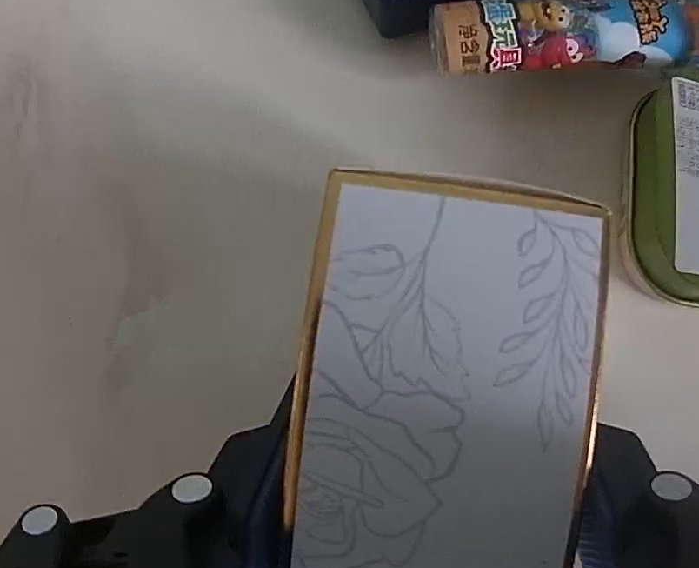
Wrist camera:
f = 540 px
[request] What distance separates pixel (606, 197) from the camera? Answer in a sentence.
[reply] Pixel (606, 197) has a depth from the camera of 12.7 centimetres.
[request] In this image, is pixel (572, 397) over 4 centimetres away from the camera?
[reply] Yes
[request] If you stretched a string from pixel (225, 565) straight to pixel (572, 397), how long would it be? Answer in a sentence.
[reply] Measured point to point, pixel (225, 565) and pixel (572, 397) are 5.8 centimetres apart.
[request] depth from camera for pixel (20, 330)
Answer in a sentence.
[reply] From the lens, pixel (20, 330) is about 14.3 centimetres away.
